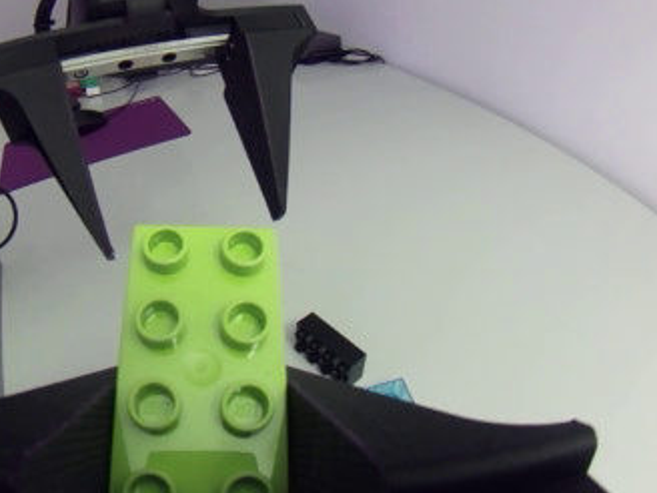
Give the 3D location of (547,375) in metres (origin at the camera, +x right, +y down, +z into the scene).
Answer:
(0.207, 0.112, 0.371)

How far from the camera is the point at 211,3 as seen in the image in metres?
1.76

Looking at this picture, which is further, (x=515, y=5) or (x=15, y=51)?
(x=515, y=5)

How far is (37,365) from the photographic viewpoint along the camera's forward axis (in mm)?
348

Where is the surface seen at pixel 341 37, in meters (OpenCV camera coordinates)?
(0.061, -0.563, 1.156)

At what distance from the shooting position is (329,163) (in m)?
0.65

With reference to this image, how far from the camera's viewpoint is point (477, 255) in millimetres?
496

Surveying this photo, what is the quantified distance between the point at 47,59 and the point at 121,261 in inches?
14.53

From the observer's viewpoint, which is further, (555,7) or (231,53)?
(555,7)

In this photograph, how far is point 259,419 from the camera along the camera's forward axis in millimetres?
81

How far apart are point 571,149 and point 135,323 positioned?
32.15 inches

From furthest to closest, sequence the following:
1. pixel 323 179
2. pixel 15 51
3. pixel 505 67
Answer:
pixel 505 67 > pixel 323 179 > pixel 15 51

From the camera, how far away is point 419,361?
1.259 ft

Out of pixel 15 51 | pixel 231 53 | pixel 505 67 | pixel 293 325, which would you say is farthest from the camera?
pixel 505 67

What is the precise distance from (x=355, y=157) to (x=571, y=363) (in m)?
0.42

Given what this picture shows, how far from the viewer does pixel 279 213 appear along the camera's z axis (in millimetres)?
179

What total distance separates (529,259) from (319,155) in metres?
0.34

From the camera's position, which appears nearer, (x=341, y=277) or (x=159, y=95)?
(x=341, y=277)

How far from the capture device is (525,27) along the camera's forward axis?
691 mm

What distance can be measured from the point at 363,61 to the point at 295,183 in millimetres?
586

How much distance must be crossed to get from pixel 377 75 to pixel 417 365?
0.77 meters

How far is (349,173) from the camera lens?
0.63m

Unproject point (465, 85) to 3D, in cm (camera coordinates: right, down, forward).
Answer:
(29.8, -32.4, 87.7)
